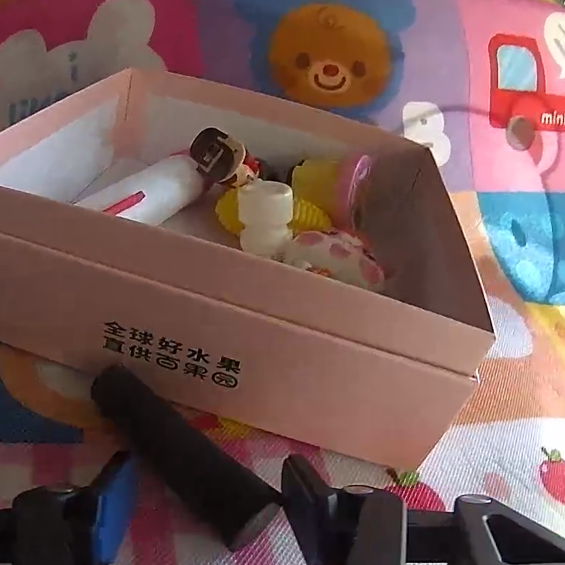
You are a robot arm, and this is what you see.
I'd like to know the distance between the black cylinder at column 217, row 489 and the box at column 300, row 355. 0.049 m.
For a two-finger grasp, how wide is the black cylinder at column 217, row 489? 0.019 m.
Tell me the distance from the viewpoint to the box at column 300, row 355. 0.164 m.
What's the camera depth reading for the black cylinder at column 217, row 489? 0.147 m.
